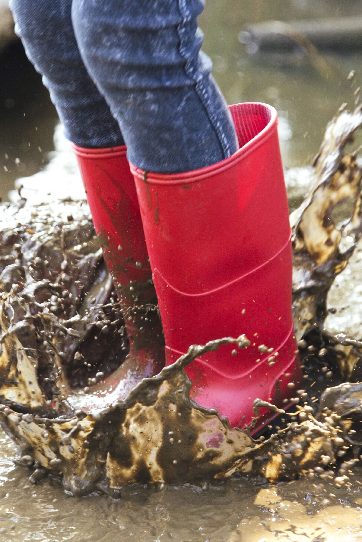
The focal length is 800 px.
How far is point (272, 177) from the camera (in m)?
0.620
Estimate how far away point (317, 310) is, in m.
0.781
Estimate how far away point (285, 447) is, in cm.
64.5
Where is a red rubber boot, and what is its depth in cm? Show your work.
Pixel: (225, 269)
Edges: (231, 109), (236, 423)
Apparent size = sqrt((236 - 231)^2 + (423 - 109)^2) = 314 px
True size: about 25.0 cm
Distance from the camera = focal length * true size / apparent size = 800 * 25.0 / 314 = 63.7 cm
